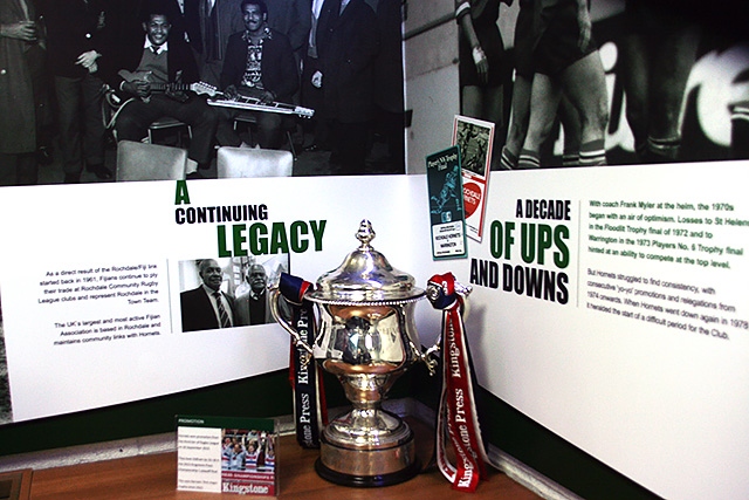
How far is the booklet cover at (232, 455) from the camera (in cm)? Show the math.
Endpoints: (176, 455), (276, 455)
Actual span ≈ 19.5 cm
Span in the image = 276 - 176 = 100 px
Focal length ≈ 750 px
Depth = focal length · actual span / span in the image = 750 · 19.5 / 100 = 146.2 cm
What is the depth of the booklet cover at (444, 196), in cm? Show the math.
Endpoints: (443, 149), (450, 260)
Actual span ≈ 24.6 cm
Span in the image = √((450 - 443)² + (260 - 149)²) = 111 px
Depth = focal length · actual span / span in the image = 750 · 24.6 / 111 = 166.2 cm
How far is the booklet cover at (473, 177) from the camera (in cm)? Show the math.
Endpoints: (480, 119), (468, 237)
Actual span ≈ 24.6 cm
Span in the image = √((480 - 468)² + (237 - 119)²) = 119 px
Depth = focal length · actual span / span in the image = 750 · 24.6 / 119 = 155.0 cm
